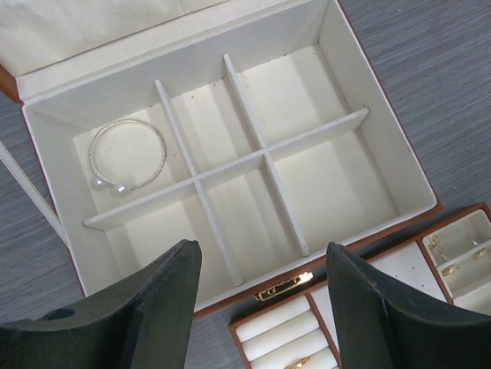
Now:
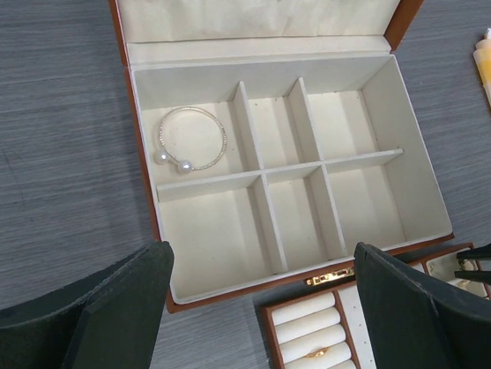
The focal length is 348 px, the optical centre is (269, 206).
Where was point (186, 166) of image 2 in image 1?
[121, 188]
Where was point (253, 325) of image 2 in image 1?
[227, 340]
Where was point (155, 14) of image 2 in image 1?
[22, 39]
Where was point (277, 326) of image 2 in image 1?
[244, 343]
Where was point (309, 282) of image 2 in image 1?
[257, 297]
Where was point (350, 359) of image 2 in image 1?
[336, 367]
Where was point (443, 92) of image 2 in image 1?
[433, 12]
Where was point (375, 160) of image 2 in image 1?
[336, 129]
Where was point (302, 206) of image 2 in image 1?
[263, 200]
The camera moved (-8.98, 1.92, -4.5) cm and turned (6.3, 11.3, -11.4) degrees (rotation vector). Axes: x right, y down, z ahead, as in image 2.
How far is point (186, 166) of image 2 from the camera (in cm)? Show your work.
Match in image 1: (121, 188)
Lens distortion: small
Corrected for the turn = (121, 188) rotated by (-6.3, -11.3, 11.4) degrees = (36, 187)
Parallax in x = 36 − 186 = -150 px
Pixels from centre = 36 − 269 = -233 px
Depth = (focal length × move right − pixels from centre × move ahead) ÷ parallax = (348 × (-8.98) − (-233) × (-4.5)) ÷ (-150) = (-3125.04 − 1048.5) ÷ (-150) = -4173.54 ÷ (-150) = 27.8 cm
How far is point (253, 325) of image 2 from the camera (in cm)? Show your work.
Match in image 1: (227, 340)
Lens distortion: small
Corrected for the turn = (227, 340) rotated by (-6.3, -11.3, 11.4) degrees = (118, 375)
Parallax in x = 118 − 253 = -135 px
Pixels from centre = 118 − 269 = -151 px
Depth = (focal length × move right − pixels from centre × move ahead) ÷ parallax = (348 × (-8.98) − (-151) × (-4.5)) ÷ (-135) = (-3125.04 − 679.5) ÷ (-135) = -3804.54 ÷ (-135) = 28.2 cm
